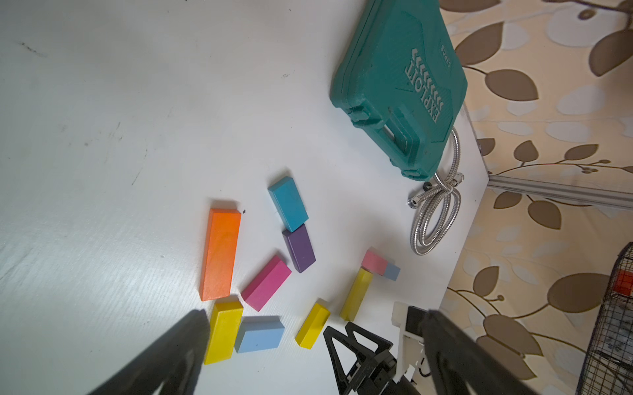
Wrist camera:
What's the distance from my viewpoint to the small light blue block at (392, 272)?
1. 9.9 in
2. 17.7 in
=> 2.
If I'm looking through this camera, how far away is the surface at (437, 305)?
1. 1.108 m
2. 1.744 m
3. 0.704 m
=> 3.
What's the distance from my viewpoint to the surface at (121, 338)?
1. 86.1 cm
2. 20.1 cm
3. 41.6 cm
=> 2.
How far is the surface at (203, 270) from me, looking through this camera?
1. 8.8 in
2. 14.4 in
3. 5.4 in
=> 1.
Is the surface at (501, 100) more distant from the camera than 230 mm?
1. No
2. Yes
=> 2.
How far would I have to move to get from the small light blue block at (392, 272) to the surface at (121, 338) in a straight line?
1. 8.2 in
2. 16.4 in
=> 2.
